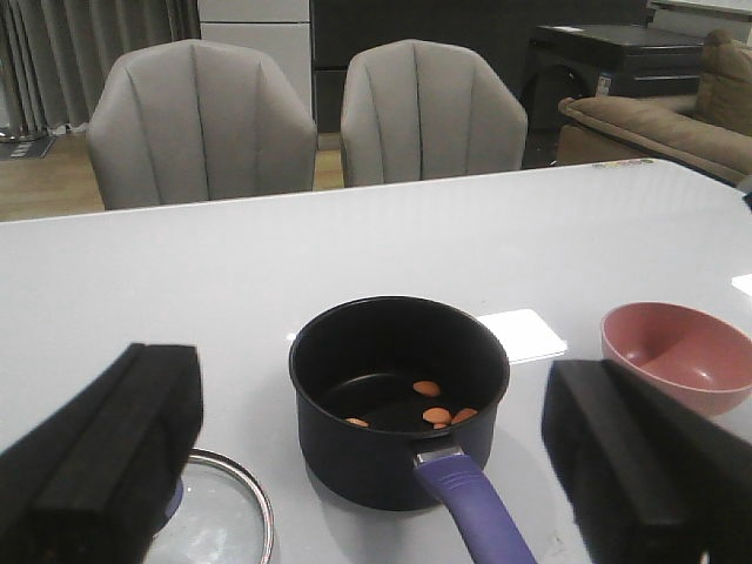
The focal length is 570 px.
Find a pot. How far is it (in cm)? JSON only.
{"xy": [358, 357], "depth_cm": 53.0}
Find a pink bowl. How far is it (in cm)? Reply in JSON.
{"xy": [683, 349], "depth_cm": 56.4}
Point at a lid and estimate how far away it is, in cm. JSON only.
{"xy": [220, 523], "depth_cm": 41.0}
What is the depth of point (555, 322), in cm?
63.7
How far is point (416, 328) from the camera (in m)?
0.510
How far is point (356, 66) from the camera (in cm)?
134.4
